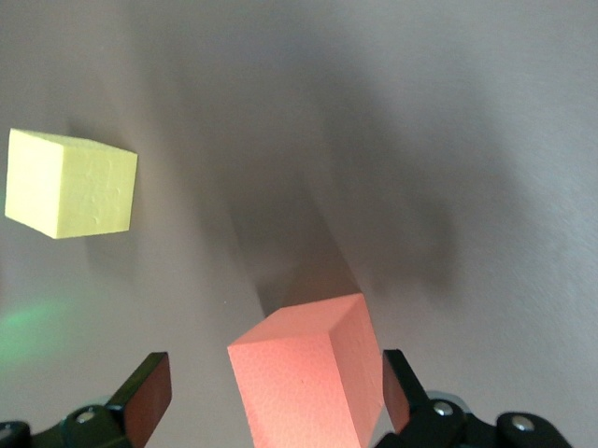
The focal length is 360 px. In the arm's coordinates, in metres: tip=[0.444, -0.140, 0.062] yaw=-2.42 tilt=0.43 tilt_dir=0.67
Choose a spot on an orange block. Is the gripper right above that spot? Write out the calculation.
Orange block: pixel (310, 383)
Where the gripper would land: (286, 348)
Gap right in the image: about 0.012 m
Gap up in the image: about -0.015 m
Image right, in the arm's axes = (cos(yaw), sin(yaw)) = (cos(-2.42), sin(-2.42)) = (-0.751, -0.661)
Image up, in the arm's axes = (-sin(yaw), cos(yaw)) = (0.661, -0.751)
Move = gap right * image right + gap up * image up = 0.012 * (-0.751, -0.661) + (-0.015) * (0.661, -0.751) = (-0.019, 0.003) m
Goal = tip + move = (0.444, -0.140) + (-0.019, 0.003) = (0.425, -0.137) m
Length of the move = sqrt((-0.019)^2 + 0.003^2) = 0.019 m
Lined up (within 0.02 m)? 0.019 < 0.02, so yes
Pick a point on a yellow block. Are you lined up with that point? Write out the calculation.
Yellow block: pixel (71, 183)
Where the gripper would land: (286, 348)
Gap right in the image: about -0.166 m
Gap up in the image: about 0.084 m
Image right, in the arm's axes = (cos(yaw), sin(yaw)) = (cos(-2.42), sin(-2.42)) = (-0.751, -0.661)
Image up, in the arm's axes = (-sin(yaw), cos(yaw)) = (0.661, -0.751)
Move = gap right * image right + gap up * image up = -0.166 * (-0.751, -0.661) + 0.084 * (0.661, -0.751) = (0.180, 0.047) m
Goal = tip + move = (0.444, -0.140) + (0.180, 0.047) = (0.624, -0.093) m
Length of the move = sqrt(0.180^2 + 0.047^2) = 0.186 m
Lined up (within 0.02 m)? 0.186 >= 0.02, so no
